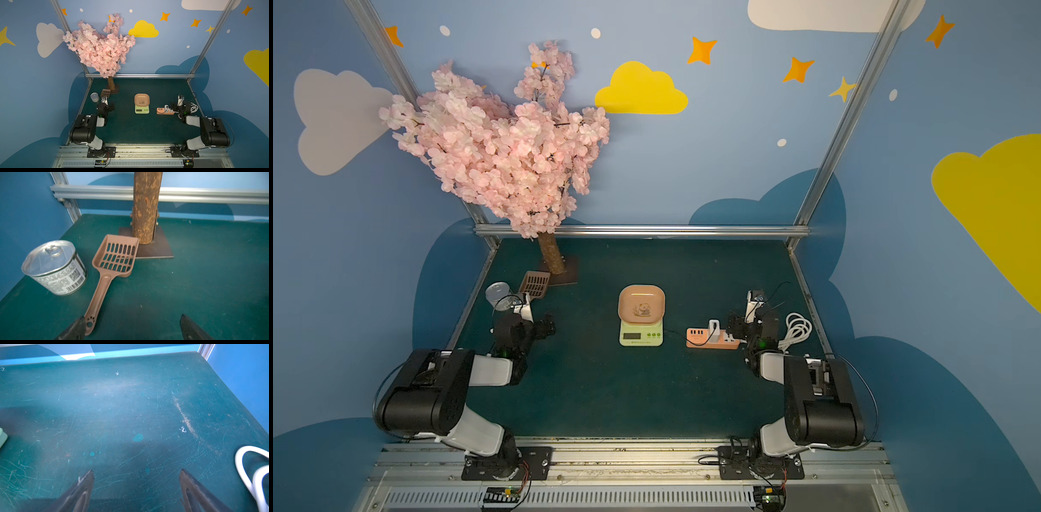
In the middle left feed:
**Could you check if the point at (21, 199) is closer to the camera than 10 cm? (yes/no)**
No.

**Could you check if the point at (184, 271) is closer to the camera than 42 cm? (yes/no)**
Yes.

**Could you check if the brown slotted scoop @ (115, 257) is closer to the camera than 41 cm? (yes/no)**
Yes.

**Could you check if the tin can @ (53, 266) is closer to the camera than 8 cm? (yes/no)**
No.

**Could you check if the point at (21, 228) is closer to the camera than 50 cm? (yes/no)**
Yes.

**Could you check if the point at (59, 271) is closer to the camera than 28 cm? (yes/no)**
Yes.

